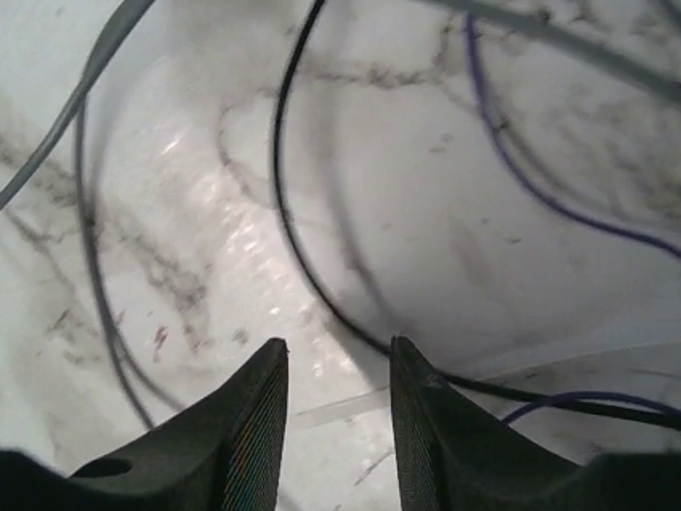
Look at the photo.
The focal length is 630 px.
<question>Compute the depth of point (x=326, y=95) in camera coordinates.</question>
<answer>158mm</answer>
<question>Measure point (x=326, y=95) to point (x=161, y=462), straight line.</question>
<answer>107mm</answer>
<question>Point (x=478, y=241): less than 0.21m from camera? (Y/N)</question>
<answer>Y</answer>
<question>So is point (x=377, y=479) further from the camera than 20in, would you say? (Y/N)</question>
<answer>N</answer>
